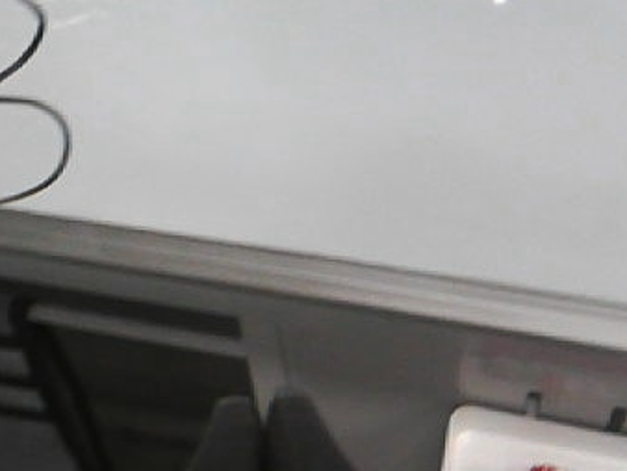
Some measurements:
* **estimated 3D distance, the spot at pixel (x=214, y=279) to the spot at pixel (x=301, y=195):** 5 cm
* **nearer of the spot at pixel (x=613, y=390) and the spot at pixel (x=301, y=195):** the spot at pixel (x=301, y=195)
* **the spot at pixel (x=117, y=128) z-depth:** 38 cm
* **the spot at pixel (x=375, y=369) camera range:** 48 cm
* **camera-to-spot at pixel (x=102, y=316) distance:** 51 cm
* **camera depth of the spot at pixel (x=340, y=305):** 37 cm
